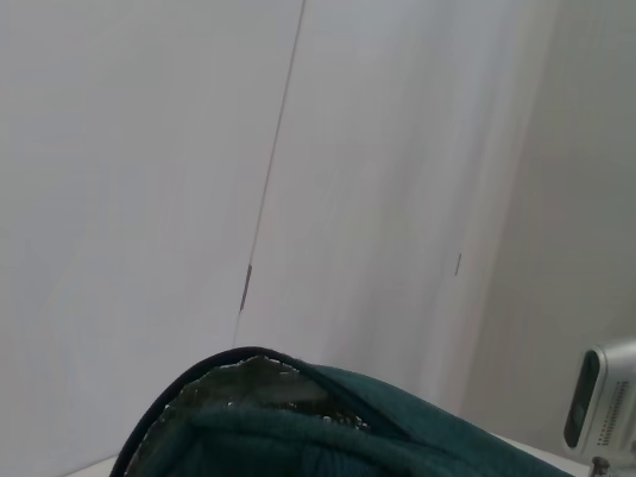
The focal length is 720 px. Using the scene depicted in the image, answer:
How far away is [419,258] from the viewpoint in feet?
3.423

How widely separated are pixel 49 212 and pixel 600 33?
4.292 feet

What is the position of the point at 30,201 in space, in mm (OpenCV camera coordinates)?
(-162, -21, 407)

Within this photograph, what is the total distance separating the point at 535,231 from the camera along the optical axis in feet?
4.865

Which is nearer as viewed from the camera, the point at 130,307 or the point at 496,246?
the point at 130,307

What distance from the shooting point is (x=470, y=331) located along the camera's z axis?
56.95 inches

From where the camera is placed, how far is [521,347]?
1.489m

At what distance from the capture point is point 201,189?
0.545 metres

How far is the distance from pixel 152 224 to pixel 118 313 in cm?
6.6

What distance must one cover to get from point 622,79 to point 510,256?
0.406m

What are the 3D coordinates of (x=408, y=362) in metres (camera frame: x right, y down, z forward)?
(0.139, 0.190, 1.121)

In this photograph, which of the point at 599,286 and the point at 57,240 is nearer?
the point at 57,240

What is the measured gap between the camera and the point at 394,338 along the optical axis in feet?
3.389

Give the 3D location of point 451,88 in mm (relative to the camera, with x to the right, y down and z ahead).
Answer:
(182, -205, 992)

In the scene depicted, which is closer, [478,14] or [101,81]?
[101,81]

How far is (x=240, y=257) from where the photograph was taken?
61.9cm

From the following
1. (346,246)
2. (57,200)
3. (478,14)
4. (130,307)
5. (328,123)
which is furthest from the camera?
(478,14)

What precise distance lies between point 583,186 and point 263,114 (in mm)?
1024

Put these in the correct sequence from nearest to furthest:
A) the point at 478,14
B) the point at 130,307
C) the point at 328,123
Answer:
the point at 130,307
the point at 328,123
the point at 478,14

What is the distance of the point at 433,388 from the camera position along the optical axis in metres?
1.299

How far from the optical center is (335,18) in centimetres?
66.4

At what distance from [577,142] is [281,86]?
3.308ft

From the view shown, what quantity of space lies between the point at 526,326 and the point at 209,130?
3.622 ft
